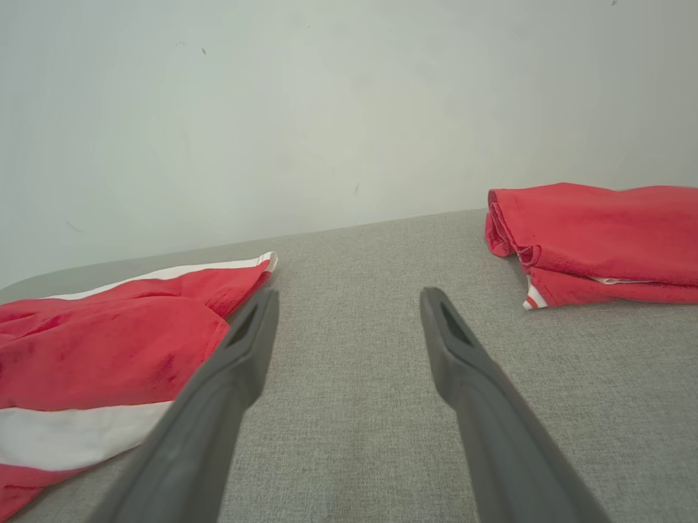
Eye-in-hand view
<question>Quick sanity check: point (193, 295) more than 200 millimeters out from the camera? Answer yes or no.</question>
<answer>Yes</answer>
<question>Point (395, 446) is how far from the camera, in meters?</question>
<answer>Somewhere near 0.180 meters.</answer>
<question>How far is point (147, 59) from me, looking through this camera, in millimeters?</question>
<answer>Depth: 514 millimeters.</answer>
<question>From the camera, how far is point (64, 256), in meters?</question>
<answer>Its depth is about 0.711 meters.</answer>
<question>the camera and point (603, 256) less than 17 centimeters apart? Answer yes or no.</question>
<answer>No</answer>
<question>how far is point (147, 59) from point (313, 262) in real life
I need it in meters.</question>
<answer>It's about 0.417 meters.</answer>
